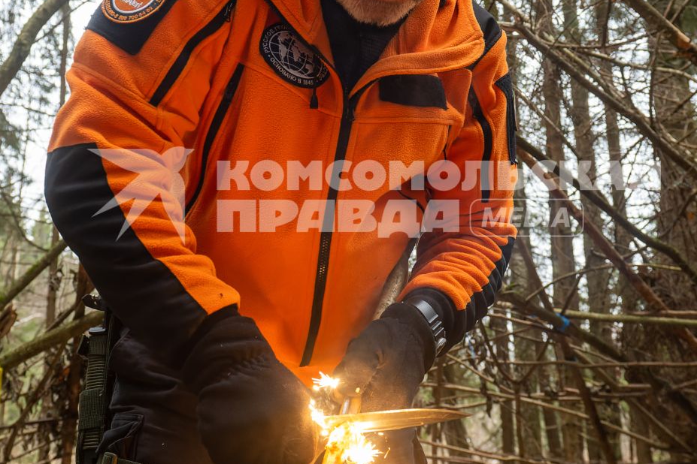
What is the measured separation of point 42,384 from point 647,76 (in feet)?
12.2

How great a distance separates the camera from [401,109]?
1858 mm

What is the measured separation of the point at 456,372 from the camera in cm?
616

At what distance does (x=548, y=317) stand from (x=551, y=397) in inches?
55.9

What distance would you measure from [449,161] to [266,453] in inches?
39.0

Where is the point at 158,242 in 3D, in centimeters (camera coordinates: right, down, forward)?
(-39, 2, 158)

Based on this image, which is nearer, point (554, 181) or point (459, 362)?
point (554, 181)

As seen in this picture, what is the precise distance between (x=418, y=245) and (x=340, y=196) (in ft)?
1.83

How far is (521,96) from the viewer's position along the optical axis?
14.1ft

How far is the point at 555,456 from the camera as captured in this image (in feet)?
25.0

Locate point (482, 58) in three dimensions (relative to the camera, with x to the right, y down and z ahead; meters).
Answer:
(0.36, -0.47, 2.02)

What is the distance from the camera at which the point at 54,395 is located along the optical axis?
14.6 ft

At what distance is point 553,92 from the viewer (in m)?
4.94

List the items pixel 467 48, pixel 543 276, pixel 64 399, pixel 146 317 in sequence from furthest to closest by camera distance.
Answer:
pixel 543 276 > pixel 64 399 > pixel 467 48 > pixel 146 317

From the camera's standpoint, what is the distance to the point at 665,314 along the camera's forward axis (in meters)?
4.28

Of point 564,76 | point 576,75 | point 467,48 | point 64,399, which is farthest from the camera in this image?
point 564,76

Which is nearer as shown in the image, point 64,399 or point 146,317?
point 146,317

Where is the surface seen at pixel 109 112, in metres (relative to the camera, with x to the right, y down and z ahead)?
(-0.49, -0.25, 1.57)

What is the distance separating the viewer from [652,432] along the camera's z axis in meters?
5.51

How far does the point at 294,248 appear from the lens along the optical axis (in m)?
1.78

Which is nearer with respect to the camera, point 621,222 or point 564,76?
point 621,222

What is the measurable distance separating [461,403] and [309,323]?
569 centimetres

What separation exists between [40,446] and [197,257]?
3413 millimetres
